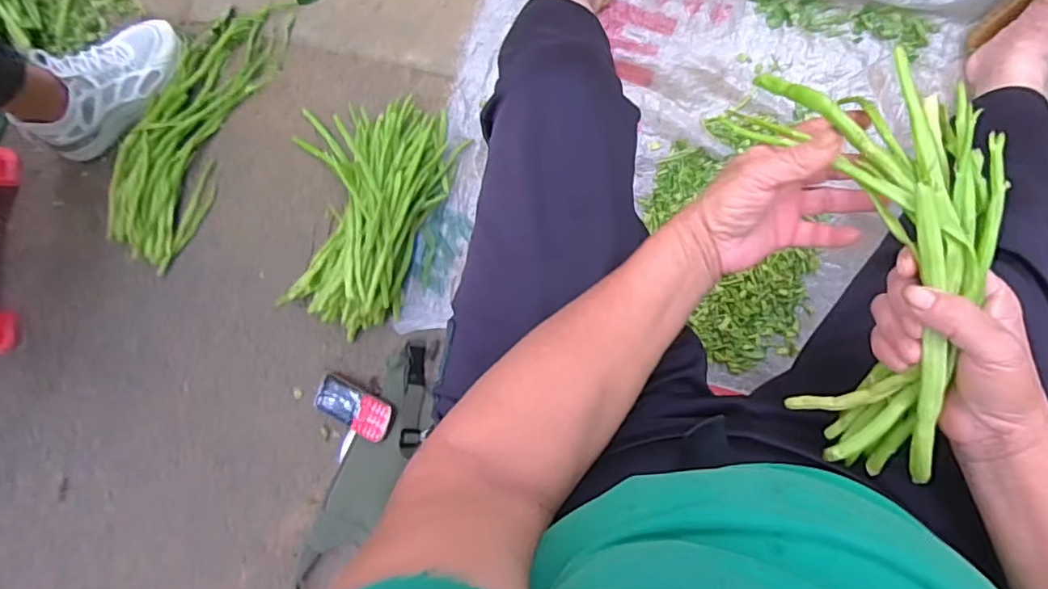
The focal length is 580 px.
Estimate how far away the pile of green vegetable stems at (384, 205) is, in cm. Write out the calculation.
Edges: (405, 98), (335, 325)
Actual size across the line of sight ≈ 30.6 cm
Size in pixels = √((405 - 335)² + (325 - 98)²) = 238 px
Distance from the camera = focal length · actual size / size in pixels = 580 · 30.6 / 238 = 74.6 cm
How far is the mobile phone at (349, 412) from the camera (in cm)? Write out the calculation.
Edges: (318, 389), (390, 428)
Actual size across the line of sight ≈ 11.0 cm
Size in pixels = √((390 - 318)² + (428 - 389)²) = 82 px
Distance from the camera = focal length · actual size / size in pixels = 580 · 11.0 / 82 = 77.8 cm
